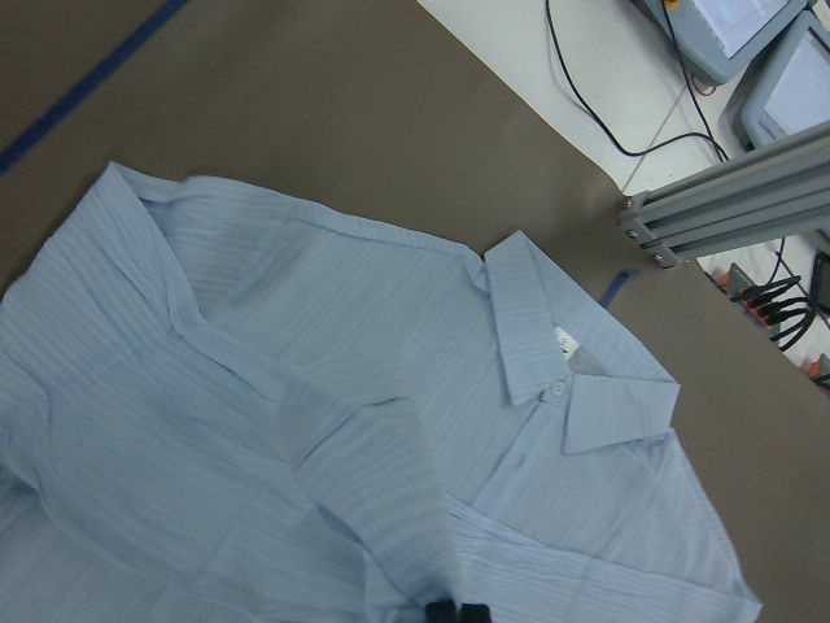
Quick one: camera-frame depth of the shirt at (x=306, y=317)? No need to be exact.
42 centimetres
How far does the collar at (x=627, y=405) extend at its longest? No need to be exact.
18 centimetres
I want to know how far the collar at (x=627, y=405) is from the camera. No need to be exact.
50 centimetres
